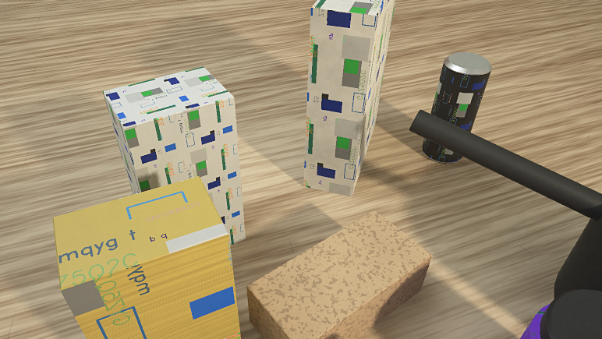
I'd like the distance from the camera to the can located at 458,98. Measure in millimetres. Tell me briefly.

Looks like 524 millimeters.

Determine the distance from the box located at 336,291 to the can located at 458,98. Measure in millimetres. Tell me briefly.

~288 millimeters

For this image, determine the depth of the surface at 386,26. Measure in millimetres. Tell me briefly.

499 millimeters.

